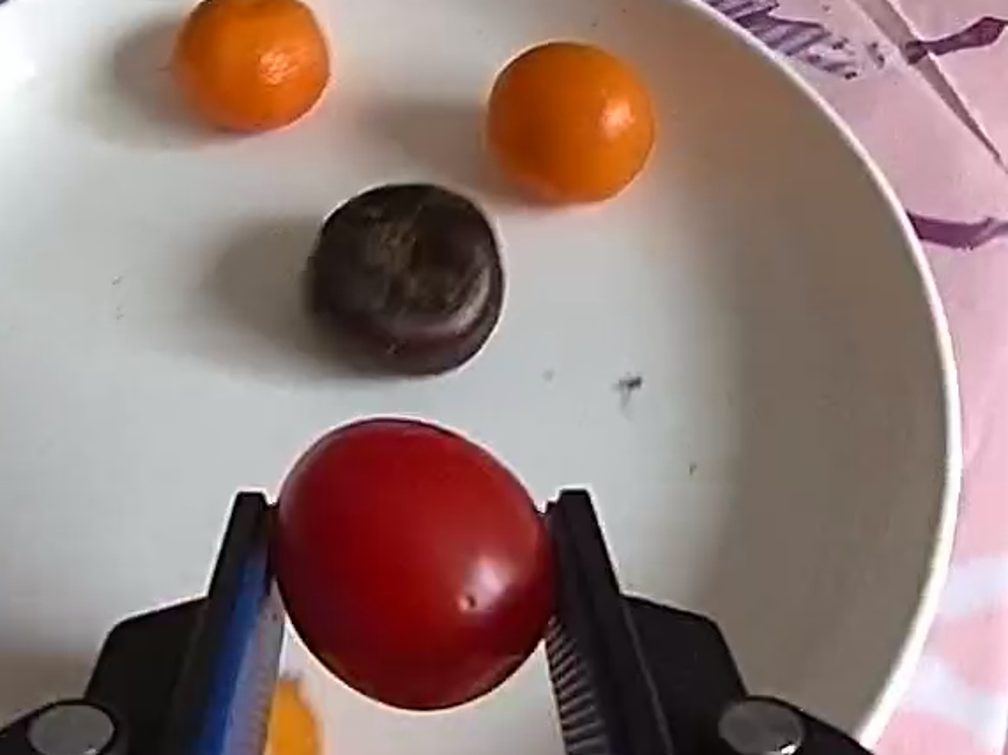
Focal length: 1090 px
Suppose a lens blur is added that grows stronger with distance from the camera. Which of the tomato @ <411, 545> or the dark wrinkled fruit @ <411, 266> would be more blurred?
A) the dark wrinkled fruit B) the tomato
A)
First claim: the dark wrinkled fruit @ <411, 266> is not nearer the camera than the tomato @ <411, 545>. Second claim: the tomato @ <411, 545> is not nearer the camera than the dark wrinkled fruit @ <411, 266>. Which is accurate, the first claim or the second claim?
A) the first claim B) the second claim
A)
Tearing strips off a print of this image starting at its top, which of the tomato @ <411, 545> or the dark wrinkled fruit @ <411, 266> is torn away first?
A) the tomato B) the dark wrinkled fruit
B)
